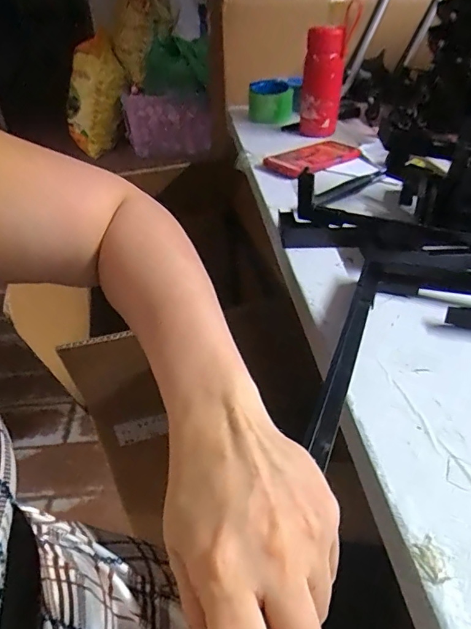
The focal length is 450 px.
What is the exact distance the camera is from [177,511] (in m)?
0.204

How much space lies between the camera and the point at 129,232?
13.03 inches

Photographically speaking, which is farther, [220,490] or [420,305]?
[420,305]

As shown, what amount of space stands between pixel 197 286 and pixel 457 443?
0.688ft

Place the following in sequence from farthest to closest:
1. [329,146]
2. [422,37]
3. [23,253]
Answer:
[422,37] > [329,146] > [23,253]

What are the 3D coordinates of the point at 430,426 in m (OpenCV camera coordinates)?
(0.140, 0.080, 0.322)

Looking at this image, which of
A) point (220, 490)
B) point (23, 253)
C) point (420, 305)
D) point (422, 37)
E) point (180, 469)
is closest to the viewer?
point (220, 490)

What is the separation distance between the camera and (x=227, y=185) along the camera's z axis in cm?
103.2

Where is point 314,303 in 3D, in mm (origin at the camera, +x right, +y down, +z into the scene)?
(77, -11, 434)

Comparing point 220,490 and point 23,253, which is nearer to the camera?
point 220,490

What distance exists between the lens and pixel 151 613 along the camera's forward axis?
39.6cm

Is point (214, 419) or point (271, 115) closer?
point (214, 419)

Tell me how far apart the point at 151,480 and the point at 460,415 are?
0.571m

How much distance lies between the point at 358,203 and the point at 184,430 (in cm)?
50.7

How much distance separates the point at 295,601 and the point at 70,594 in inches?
9.33

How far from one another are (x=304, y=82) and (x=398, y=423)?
786 mm

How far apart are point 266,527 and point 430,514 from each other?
0.135 meters

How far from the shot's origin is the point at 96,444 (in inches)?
47.89

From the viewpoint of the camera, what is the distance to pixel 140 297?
1.005 ft

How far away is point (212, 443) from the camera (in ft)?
0.727

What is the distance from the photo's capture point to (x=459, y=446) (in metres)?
0.309

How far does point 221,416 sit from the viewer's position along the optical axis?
0.764ft

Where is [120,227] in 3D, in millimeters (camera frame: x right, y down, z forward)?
(-85, -65, 332)
